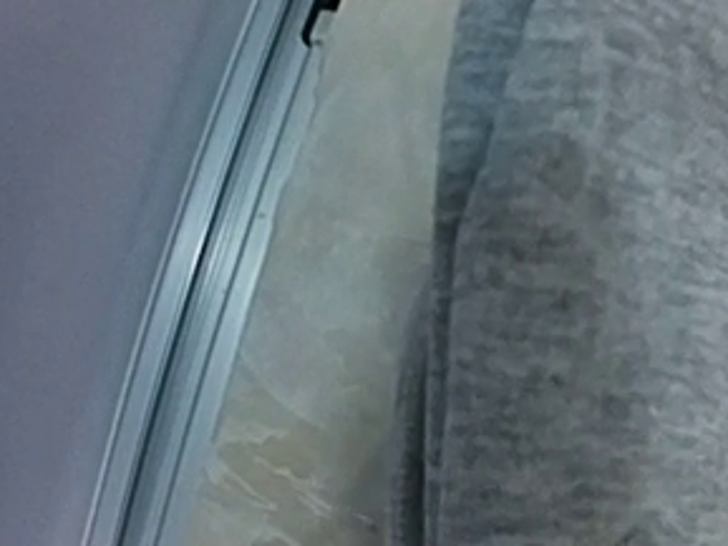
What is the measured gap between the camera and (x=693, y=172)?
135mm

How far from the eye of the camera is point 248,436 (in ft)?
0.66

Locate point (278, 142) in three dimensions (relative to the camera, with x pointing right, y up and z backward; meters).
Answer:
(-0.023, 0.034, -0.222)

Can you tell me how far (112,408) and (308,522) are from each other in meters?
0.07

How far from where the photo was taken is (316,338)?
7.82 inches

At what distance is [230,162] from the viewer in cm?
23.0

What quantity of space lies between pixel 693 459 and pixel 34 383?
0.15 meters

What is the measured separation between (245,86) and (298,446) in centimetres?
10.2

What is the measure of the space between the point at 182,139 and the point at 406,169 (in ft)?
0.24

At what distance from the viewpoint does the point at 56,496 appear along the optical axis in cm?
21.8

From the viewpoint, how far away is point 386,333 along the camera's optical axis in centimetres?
19.3

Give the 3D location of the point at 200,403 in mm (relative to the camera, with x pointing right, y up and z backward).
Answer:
(-43, -34, -218)

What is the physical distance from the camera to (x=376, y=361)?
0.631ft

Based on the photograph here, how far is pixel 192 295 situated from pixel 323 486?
0.07 metres

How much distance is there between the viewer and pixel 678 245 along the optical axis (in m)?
0.13

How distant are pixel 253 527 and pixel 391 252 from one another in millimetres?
73

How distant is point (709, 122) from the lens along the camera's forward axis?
0.14 meters

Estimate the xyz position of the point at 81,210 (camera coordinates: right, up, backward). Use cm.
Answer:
(-7.0, 1.5, -20.6)
